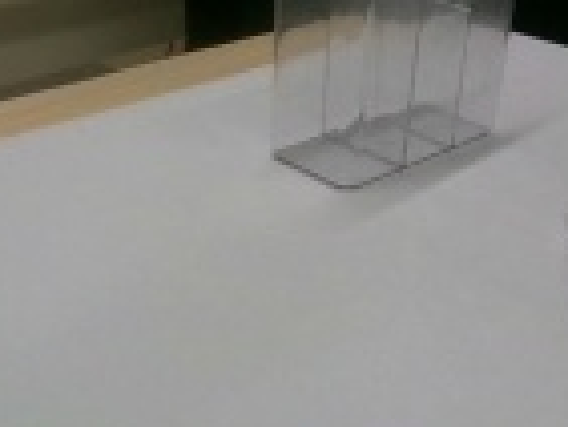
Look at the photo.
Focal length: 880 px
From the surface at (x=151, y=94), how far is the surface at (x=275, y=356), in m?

0.313 m

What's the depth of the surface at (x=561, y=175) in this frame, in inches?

18.2 in

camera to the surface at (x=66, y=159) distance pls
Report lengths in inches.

17.7 in

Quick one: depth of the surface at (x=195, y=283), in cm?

35.5 cm

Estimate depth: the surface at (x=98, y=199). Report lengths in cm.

41.3 cm

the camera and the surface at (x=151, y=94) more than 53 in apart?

no

